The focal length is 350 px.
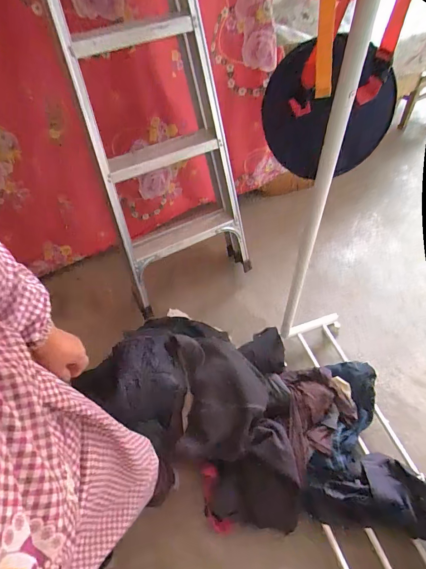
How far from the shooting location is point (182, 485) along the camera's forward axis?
1061 millimetres

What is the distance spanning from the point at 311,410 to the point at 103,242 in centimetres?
117.7

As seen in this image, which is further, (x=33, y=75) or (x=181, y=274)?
(x=181, y=274)

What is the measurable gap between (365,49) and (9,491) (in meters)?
0.697

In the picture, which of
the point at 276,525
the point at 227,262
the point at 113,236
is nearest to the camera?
the point at 276,525

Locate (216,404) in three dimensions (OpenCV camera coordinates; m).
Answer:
(0.011, 0.374, 1.079)

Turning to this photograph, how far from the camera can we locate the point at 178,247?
1.356 metres

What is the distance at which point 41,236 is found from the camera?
5.253ft

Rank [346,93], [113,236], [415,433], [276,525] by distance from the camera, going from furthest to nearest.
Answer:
[113,236]
[415,433]
[276,525]
[346,93]

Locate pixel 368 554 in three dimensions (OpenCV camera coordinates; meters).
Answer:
(0.423, 0.732, 0.940)

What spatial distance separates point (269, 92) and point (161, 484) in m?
1.096

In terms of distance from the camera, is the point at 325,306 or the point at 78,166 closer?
the point at 78,166

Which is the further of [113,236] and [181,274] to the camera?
[181,274]

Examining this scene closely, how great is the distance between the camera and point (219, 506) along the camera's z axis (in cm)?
104.4

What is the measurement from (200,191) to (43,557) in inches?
61.67

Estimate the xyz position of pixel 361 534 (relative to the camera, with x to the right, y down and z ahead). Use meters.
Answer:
(0.412, 0.691, 0.957)

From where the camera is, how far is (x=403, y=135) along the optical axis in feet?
7.526

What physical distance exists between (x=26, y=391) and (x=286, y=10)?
7.767 feet

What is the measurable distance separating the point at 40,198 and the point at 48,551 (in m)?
1.508

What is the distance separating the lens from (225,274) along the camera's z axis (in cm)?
182.9

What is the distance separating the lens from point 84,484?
1.562ft

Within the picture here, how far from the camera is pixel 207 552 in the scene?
1.010m

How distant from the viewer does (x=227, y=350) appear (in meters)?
1.098
